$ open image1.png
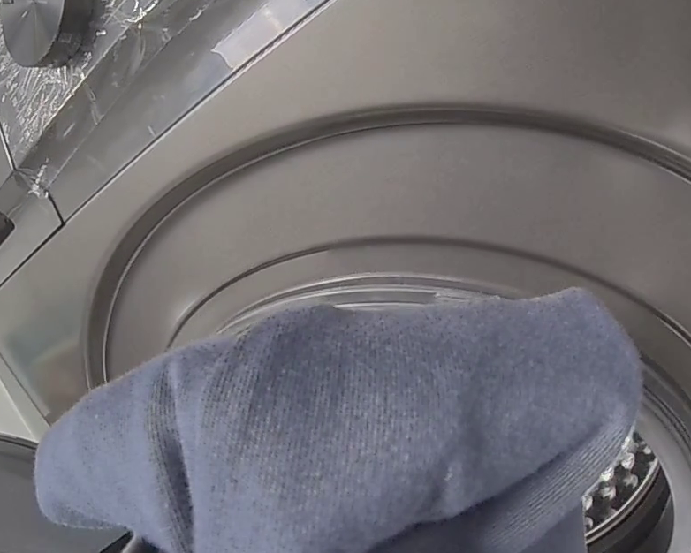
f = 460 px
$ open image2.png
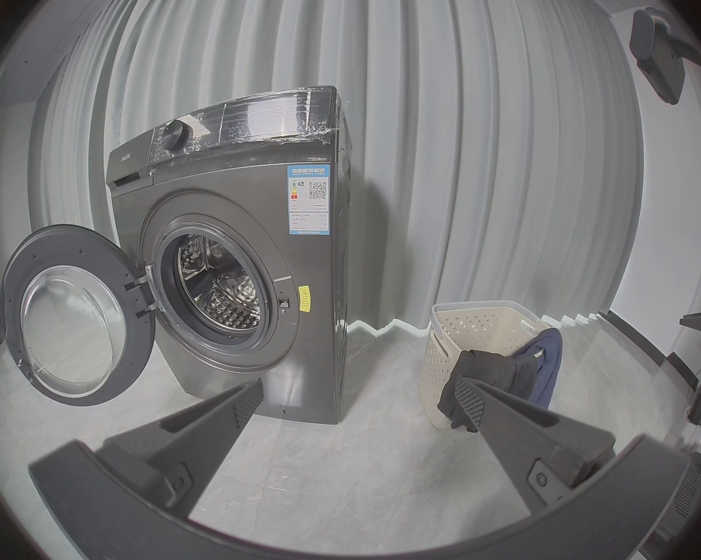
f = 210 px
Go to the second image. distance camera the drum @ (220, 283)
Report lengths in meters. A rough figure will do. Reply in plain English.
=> The z-distance from the camera to the drum @ (220, 283) is 0.72m.
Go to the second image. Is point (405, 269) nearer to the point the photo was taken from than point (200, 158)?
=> No
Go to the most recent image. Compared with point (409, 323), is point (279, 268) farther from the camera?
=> No
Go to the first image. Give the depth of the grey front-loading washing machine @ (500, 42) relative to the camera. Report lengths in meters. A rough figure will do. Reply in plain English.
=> The distance from the camera to the grey front-loading washing machine @ (500, 42) is 0.13m.
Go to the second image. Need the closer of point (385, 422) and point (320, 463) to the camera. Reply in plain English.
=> Between point (385, 422) and point (320, 463), the one more in the foreground is point (320, 463).
